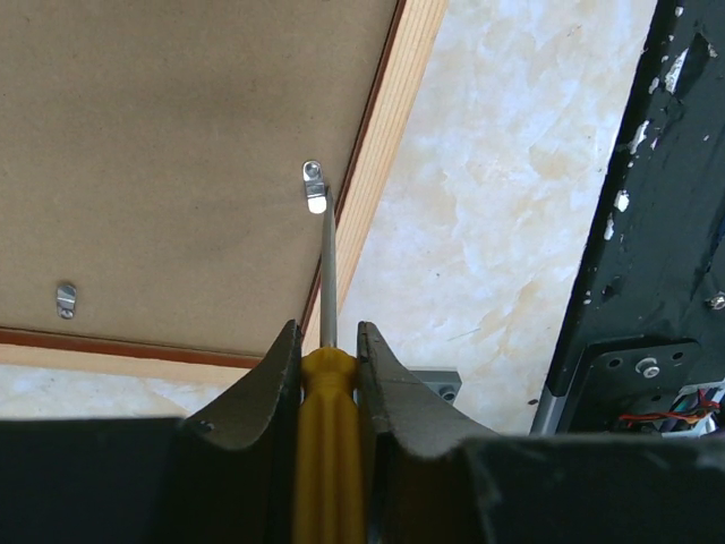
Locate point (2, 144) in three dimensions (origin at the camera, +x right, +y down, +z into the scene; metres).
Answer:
(-0.137, -0.049, 0.177)

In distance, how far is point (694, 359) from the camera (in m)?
0.32

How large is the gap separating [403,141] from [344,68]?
43mm

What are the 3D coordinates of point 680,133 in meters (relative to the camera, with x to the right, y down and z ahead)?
(0.143, -0.063, 0.228)

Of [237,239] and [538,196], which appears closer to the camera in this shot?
[237,239]

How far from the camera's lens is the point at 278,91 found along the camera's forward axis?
0.18 metres

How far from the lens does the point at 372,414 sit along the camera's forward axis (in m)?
0.08

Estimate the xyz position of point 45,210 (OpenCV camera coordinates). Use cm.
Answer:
(-13.2, -2.6, 19.5)

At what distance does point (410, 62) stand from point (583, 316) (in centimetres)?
18.3

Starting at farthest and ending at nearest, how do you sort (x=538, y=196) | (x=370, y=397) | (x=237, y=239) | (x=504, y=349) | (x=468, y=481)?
(x=504, y=349)
(x=538, y=196)
(x=237, y=239)
(x=370, y=397)
(x=468, y=481)

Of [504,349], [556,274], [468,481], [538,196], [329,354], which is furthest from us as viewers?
[504,349]

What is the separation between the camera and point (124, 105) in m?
0.18

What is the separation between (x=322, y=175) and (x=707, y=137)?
0.18 m

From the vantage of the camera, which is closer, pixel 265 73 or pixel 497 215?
pixel 265 73

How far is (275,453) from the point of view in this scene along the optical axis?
75mm

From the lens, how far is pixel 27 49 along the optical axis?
0.526 feet

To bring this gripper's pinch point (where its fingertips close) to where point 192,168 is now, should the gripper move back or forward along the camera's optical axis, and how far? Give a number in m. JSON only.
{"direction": "forward", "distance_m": 0.046}

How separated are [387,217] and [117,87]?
0.12 metres

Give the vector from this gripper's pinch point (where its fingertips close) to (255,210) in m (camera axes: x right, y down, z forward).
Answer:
(-0.038, -0.046, 0.062)

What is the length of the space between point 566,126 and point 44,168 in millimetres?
219

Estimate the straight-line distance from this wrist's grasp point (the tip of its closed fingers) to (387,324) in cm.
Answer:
12.8

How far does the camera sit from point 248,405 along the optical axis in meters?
0.08

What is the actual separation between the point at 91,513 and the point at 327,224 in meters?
0.18

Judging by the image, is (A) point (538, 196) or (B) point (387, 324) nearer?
(A) point (538, 196)

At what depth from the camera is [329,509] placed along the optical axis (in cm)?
8.2

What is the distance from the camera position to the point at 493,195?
0.23 meters

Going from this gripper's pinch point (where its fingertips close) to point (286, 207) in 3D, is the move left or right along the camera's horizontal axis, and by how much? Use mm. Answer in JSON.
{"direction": "left", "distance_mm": 25}
